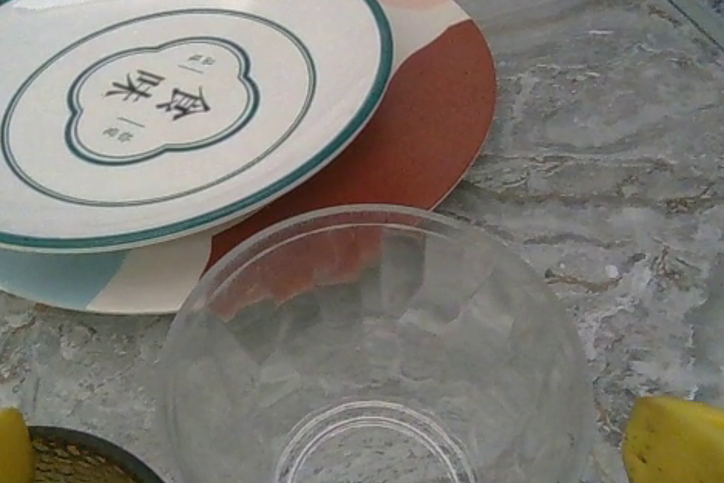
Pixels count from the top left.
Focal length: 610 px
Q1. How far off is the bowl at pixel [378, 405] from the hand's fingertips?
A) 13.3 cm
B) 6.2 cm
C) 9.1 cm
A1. C

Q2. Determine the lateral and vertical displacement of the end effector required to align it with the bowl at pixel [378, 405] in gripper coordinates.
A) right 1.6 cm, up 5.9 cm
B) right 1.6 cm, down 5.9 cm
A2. B

